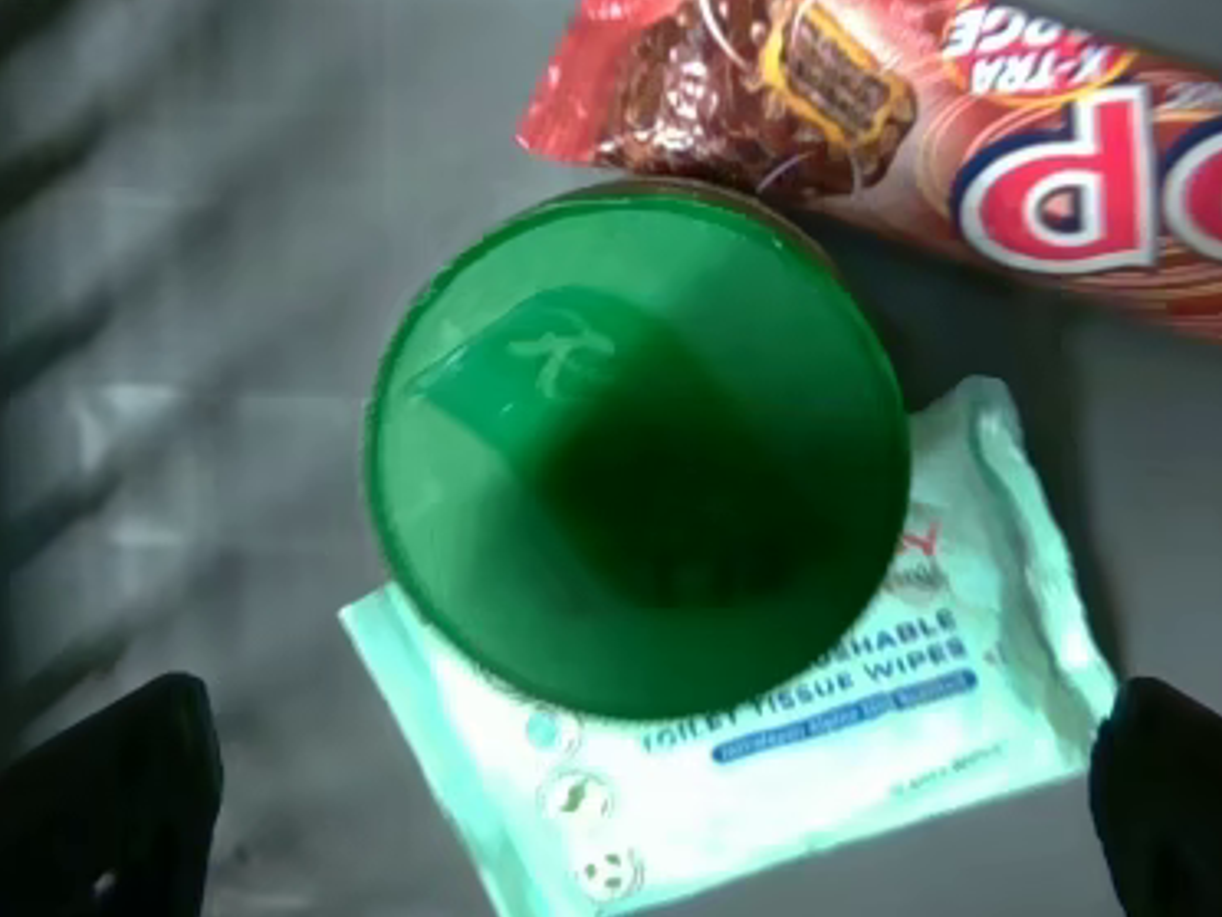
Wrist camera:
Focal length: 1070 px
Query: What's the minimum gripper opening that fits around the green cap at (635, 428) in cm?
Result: Approximately 6.4 centimeters.
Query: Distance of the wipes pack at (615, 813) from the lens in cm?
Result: Somewhere near 20.3 centimeters.
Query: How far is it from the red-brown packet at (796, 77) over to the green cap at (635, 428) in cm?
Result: Around 8.6 centimeters, point to point.
